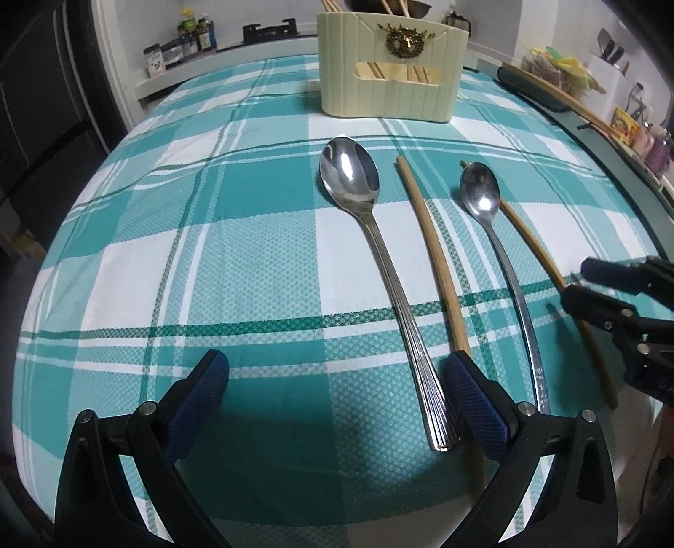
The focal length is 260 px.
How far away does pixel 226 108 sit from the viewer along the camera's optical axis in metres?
0.29

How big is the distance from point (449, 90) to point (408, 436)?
12.41 inches

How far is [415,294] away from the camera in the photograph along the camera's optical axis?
130mm

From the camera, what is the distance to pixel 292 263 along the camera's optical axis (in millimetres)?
142

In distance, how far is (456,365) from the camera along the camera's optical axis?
0.318ft

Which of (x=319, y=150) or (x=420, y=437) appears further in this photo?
(x=319, y=150)

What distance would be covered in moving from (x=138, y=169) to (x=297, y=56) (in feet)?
1.75

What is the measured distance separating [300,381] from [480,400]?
74 mm

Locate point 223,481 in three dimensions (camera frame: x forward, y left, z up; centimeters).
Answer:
(8.0, 4.8, -8.8)

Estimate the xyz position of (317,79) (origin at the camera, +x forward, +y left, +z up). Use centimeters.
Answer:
(34.8, 2.9, 34.2)

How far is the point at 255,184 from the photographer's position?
0.597 feet

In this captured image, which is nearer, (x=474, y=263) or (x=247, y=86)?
(x=474, y=263)

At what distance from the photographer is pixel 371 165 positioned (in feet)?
0.55

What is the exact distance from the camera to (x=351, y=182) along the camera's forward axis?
15.8 cm

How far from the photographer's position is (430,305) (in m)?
0.13

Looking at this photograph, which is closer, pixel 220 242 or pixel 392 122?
pixel 220 242

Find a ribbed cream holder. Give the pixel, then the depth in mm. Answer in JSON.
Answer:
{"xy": [390, 79], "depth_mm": 206}

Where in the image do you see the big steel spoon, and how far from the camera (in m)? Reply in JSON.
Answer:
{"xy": [379, 260], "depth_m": 0.142}
